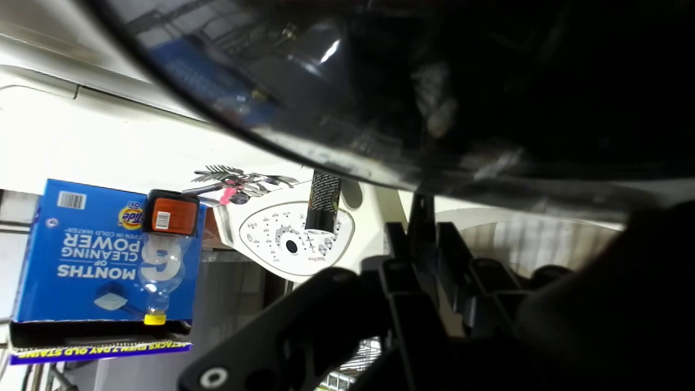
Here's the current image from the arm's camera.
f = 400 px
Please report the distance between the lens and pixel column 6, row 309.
1.634 metres
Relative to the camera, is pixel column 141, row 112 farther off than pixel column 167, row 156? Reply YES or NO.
NO
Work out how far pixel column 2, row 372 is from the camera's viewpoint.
1.642 metres
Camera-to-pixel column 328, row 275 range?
0.119 metres
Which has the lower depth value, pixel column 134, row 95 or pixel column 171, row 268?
pixel column 134, row 95
